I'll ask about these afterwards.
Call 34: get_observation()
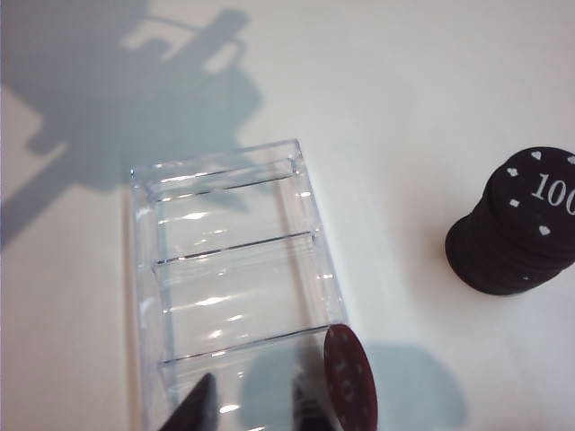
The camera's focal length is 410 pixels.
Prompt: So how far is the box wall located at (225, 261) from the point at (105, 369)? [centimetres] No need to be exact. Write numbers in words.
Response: six centimetres

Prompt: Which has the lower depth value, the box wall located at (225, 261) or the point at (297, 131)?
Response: the box wall located at (225, 261)

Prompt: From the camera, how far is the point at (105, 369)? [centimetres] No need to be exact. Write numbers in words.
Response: sixteen centimetres

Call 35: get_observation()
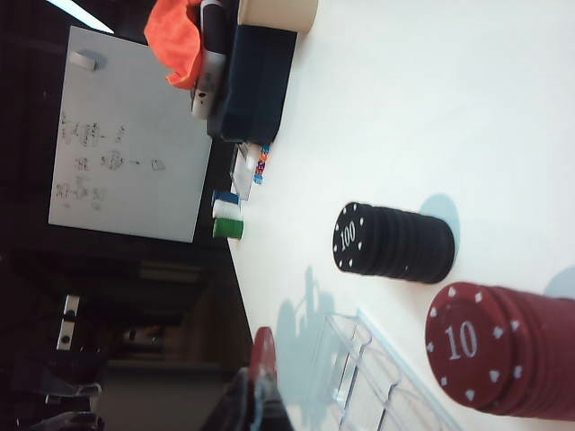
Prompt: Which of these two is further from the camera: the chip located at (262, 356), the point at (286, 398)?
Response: the point at (286, 398)

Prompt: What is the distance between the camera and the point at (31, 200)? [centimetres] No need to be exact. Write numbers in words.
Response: two hundred forty-four centimetres

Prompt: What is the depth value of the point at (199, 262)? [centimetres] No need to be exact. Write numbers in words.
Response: two hundred seventy centimetres

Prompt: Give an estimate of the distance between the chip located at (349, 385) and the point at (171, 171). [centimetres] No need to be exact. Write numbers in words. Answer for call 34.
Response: thirteen centimetres

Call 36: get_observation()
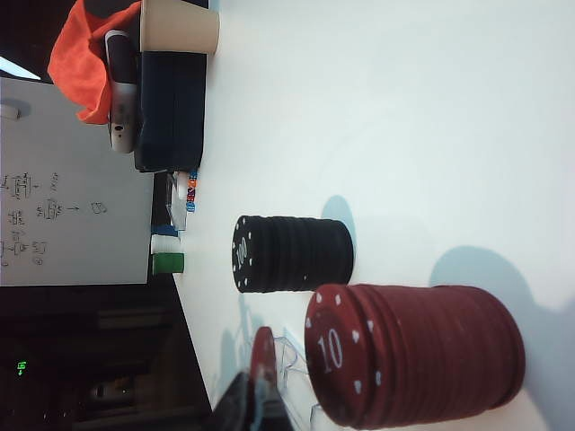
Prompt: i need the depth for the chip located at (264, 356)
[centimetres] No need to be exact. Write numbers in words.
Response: ten centimetres

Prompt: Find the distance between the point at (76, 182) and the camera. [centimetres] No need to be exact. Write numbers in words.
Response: two hundred twenty-five centimetres

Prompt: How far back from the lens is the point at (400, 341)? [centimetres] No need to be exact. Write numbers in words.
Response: ten centimetres

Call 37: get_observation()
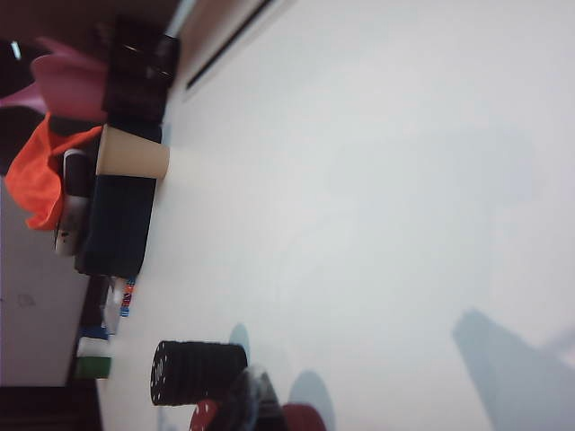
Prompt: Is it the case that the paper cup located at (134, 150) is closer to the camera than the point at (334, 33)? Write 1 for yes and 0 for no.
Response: 0

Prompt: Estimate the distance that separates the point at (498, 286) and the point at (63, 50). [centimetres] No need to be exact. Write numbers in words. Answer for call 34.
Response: twenty-seven centimetres

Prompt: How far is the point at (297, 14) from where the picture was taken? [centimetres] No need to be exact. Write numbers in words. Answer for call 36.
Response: twenty-nine centimetres

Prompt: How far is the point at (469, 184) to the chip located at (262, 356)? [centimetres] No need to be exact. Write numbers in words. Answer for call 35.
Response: fifteen centimetres

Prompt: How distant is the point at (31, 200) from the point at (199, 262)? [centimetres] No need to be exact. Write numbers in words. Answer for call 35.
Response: one hundred five centimetres

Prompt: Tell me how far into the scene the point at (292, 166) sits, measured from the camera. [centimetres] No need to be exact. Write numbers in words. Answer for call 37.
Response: twenty-six centimetres

